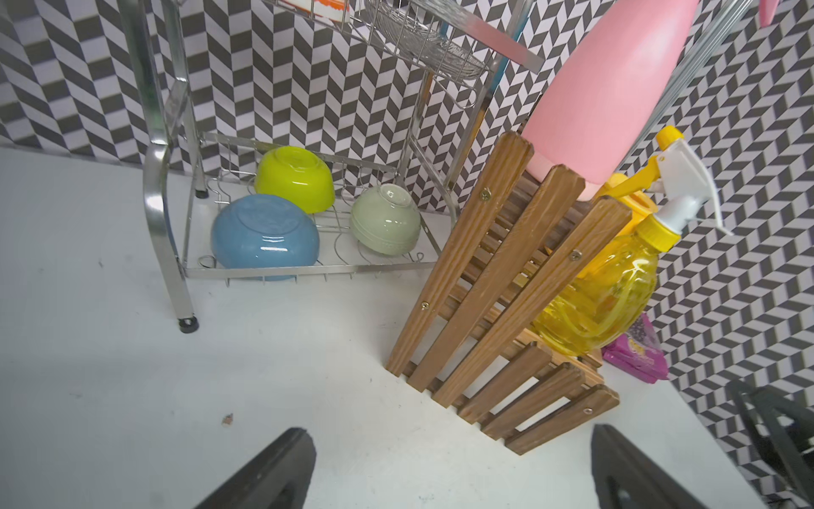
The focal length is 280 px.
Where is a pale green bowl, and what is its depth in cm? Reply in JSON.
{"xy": [386, 218], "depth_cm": 41.1}
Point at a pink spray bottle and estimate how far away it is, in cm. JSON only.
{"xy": [600, 98], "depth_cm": 20.3}
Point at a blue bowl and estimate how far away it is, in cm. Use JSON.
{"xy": [264, 232], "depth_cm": 32.0}
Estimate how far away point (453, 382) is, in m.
0.336
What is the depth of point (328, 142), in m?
0.516
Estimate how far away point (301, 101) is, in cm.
45.9
